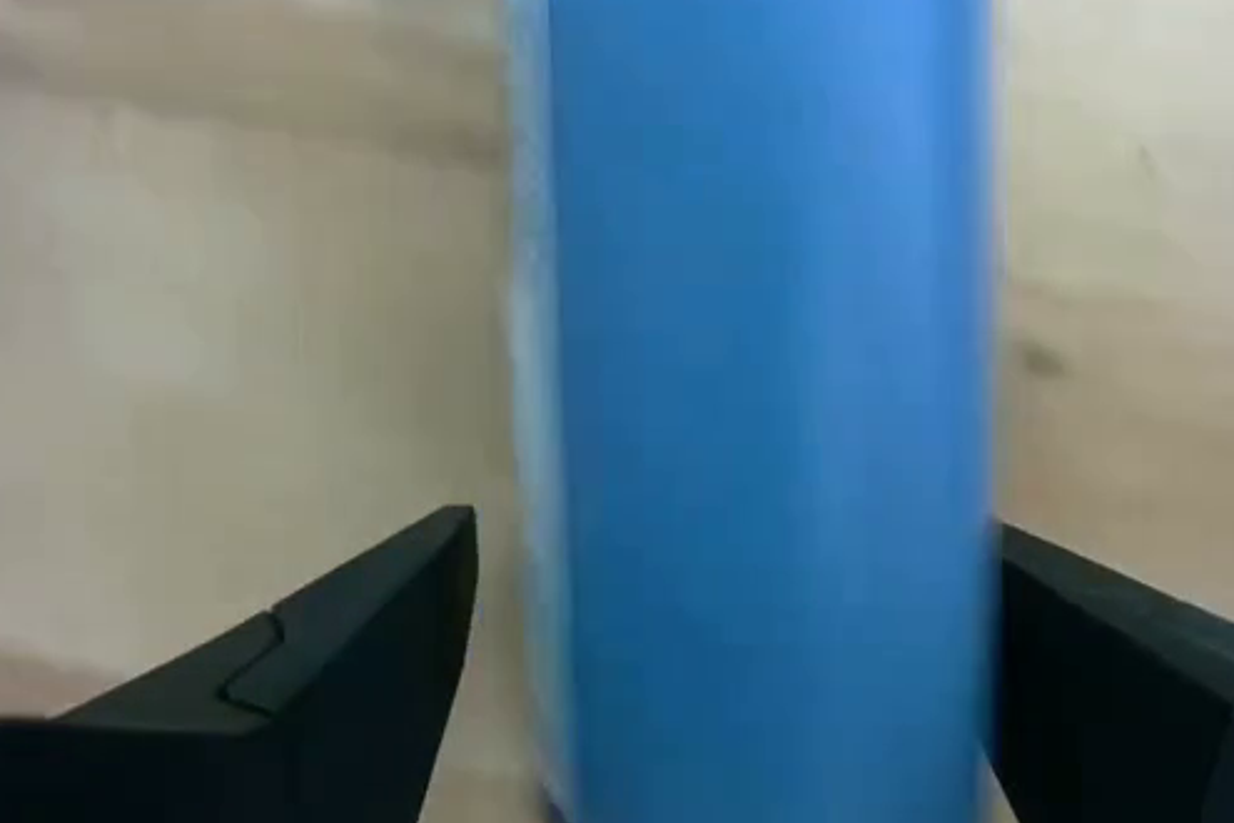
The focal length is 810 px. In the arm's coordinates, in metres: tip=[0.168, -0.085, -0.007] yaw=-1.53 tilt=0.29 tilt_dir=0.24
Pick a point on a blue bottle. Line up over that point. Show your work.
Blue bottle: at (749, 390)
Spot straight below the gripper: (716, 545)
Error right in the picture ~ 0.002 m
Error up in the picture ~ 0.023 m
Picture right, in the arm's axes = (cos(yaw), sin(yaw)) = (cos(-1.53), sin(-1.53)) = (0.041, -0.999)
Picture up, in the arm's axes = (-sin(yaw), cos(yaw)) = (0.999, 0.041)
Move = error right * picture right + error up * picture up = 0.002 * (0.041, -0.999) + 0.023 * (0.999, 0.041) = (0.023, -0.001) m
Goal = tip + move = (0.168, -0.085) + (0.023, -0.001) = (0.191, -0.086) m
Length of the move = sqrt(0.023**2 + (-0.001)**2) = 0.023 m
Already lined up (within 0.02 m)? 0.023 >= 0.02, so no
